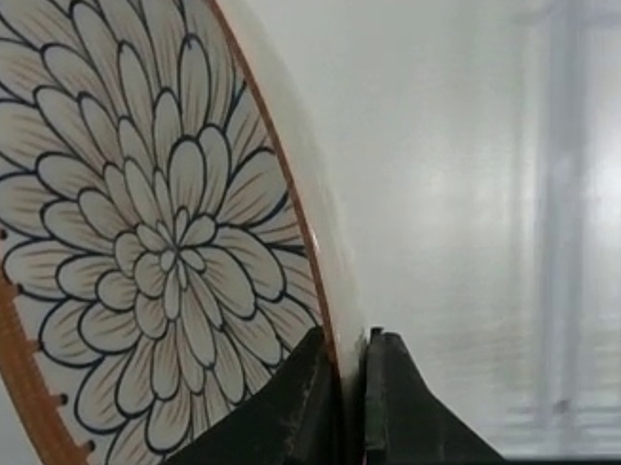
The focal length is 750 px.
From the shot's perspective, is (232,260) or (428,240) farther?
(428,240)

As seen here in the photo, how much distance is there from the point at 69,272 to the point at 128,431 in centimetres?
5.2

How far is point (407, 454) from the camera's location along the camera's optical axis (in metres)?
0.081

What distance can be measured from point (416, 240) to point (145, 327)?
17.5 centimetres

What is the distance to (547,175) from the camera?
1.168 feet

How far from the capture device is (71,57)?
207 mm

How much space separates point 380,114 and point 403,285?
8.3 centimetres

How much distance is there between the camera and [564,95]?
13.96 inches

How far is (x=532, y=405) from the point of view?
1.175ft

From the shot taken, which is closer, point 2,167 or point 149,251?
point 149,251

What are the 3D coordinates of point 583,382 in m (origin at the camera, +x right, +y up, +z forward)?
(0.136, -0.075, 0.357)

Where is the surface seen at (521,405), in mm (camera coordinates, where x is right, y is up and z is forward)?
(104, -86, 358)

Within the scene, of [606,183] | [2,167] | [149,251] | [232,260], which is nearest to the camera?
[232,260]

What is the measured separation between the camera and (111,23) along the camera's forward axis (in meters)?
0.193

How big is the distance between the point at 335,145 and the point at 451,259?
0.078 meters

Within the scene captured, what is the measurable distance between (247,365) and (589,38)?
0.258 meters

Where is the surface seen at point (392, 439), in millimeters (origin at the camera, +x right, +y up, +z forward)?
(10, -24, 86)

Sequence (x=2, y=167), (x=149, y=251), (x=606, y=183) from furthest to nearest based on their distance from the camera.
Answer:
(x=606, y=183) > (x=2, y=167) > (x=149, y=251)

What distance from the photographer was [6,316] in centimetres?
24.9

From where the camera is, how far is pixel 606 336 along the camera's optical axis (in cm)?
35.7

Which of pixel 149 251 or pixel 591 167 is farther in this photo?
pixel 591 167

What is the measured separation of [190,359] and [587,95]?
0.248 metres

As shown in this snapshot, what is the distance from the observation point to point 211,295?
0.194 metres
